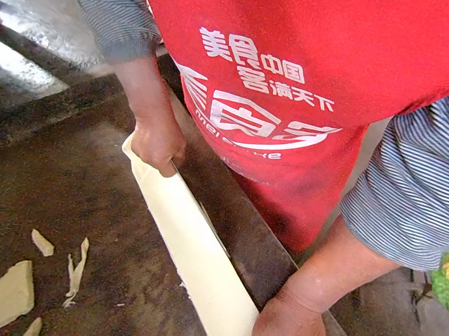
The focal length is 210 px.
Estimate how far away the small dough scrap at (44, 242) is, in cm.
36.6
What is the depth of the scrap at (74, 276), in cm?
33.9
